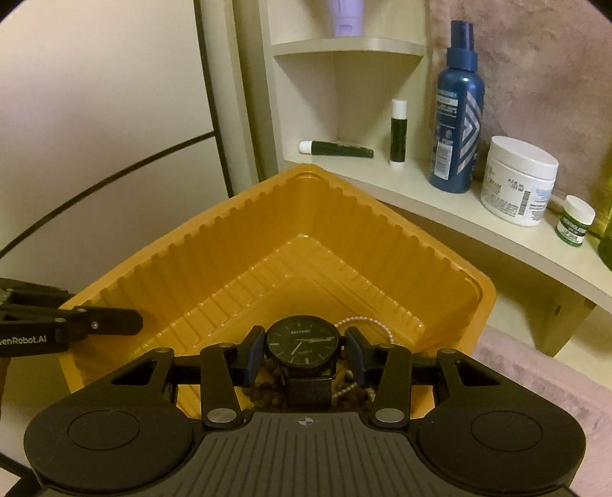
In the actual world, the spot at pixel column 327, row 215 is how far from the spot at pixel column 462, row 276 (millimeters)? Tell me briefly.
Around 133 mm, point to point.

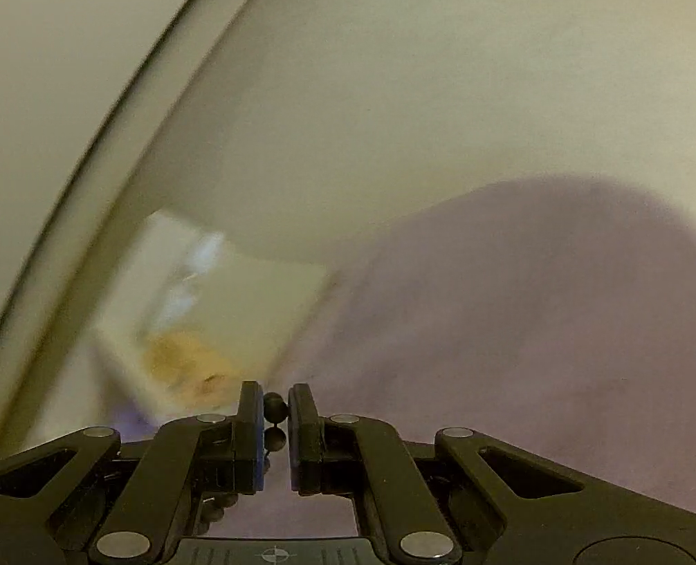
In the actual world, the spot at pixel column 378, row 59 is how far from the spot at pixel column 84, row 411 (millimeters)? Tell me briefly.
Around 456 mm, point to point.

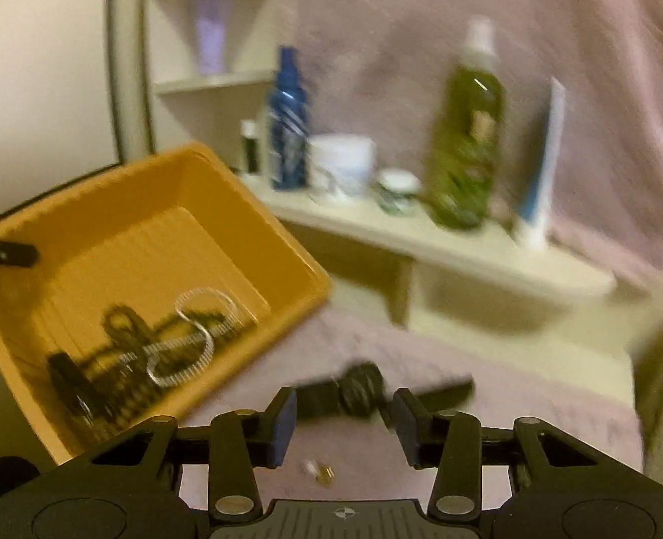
In the actual world, the spot at pixel column 40, row 137 is how far from the spot at pixel column 388, row 405 (millimeters)? Tell me briefly.
Around 618 mm, point to point.

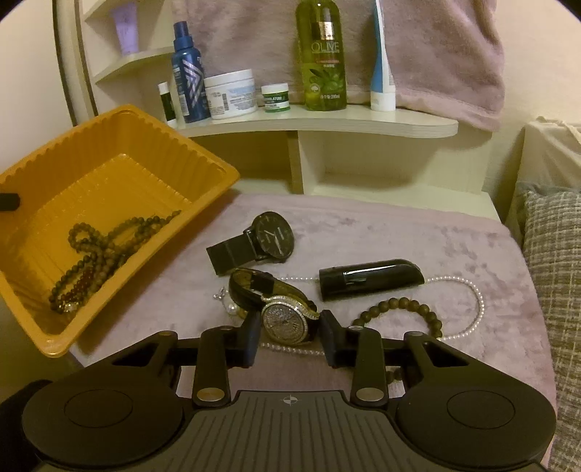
In the actual world, the spot at pixel column 293, row 117 is how far from the spot at pixel column 86, row 134 (millimeters)? Tell me briefly.
Around 259 mm, point to point.

